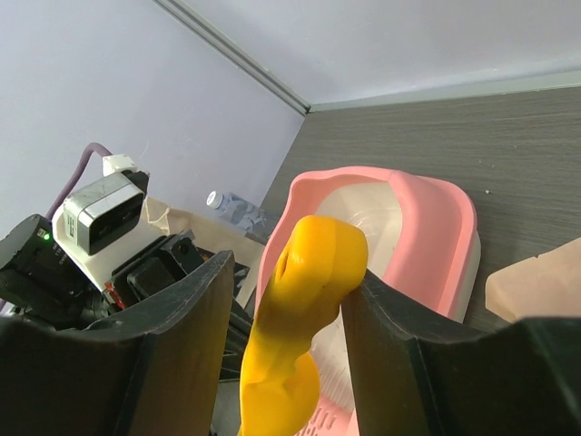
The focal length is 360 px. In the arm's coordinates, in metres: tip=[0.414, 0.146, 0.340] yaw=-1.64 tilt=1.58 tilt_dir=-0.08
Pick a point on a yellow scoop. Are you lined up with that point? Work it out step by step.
Yellow scoop: at (321, 265)
Where the gripper would land if lowered vertically: (548, 400)
Offset right in the image ≈ 0.034 m, after correcting for the viewing angle (in raw pixels, the point is left of the landing spot)
Offset up in the image ≈ -0.027 m, after correcting for the viewing angle (in raw pixels, the point is above the landing spot)
Image right, in the arm's axes = (cos(yaw), sin(yaw)) = (cos(-1.64), sin(-1.64)) = (-0.069, -0.998)
Image up, in the arm's axes = (-sin(yaw), cos(yaw)) = (0.998, -0.069)
Move = offset right × image right + offset up × image up = 0.034 × (-0.069, -0.998) + (-0.027) × (0.998, -0.069) = (-0.029, -0.032) m
Target = tip + move = (0.414, 0.146) + (-0.029, -0.032) = (0.385, 0.114) m
Distance to move = √((-0.029)² + (-0.032)²) = 0.043 m
Lined up (within 0.02 m)? 0.043 ≥ 0.02, so no
